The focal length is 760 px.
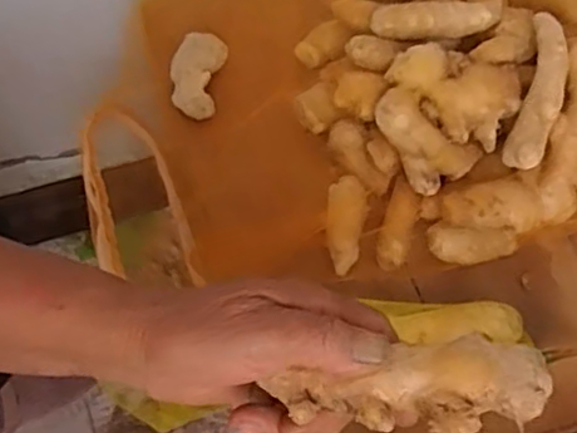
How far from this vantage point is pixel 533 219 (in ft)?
1.64

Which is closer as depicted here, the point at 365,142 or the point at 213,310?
the point at 213,310

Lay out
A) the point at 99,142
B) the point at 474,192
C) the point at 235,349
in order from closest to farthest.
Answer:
the point at 235,349 < the point at 474,192 < the point at 99,142

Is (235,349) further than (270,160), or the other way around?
(270,160)

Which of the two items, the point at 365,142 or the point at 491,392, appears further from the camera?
the point at 365,142

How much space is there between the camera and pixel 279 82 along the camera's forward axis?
558 millimetres

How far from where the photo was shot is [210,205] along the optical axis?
1.722 ft

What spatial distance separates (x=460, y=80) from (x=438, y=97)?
0.059 ft

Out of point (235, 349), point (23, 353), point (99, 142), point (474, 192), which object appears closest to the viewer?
point (235, 349)

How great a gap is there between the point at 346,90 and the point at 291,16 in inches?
4.23

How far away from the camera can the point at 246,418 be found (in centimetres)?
34.0

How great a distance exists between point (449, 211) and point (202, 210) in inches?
6.51

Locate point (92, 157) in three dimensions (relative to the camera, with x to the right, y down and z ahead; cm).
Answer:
(-15.9, -4.8, 60.8)

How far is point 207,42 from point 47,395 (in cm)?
45.5

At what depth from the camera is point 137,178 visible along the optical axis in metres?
0.90

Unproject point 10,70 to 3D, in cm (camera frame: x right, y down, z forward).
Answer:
(-27.4, -14.4, 73.8)

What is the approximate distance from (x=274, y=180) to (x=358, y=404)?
223 millimetres

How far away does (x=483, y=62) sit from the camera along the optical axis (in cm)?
50.8

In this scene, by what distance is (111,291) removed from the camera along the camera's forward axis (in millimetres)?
345

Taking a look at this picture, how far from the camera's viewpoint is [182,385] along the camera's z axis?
0.34 m

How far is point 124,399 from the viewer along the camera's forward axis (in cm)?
87.7

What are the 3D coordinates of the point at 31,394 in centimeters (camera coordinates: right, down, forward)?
(-27.7, 19.3, 80.2)

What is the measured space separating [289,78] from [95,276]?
26.2cm
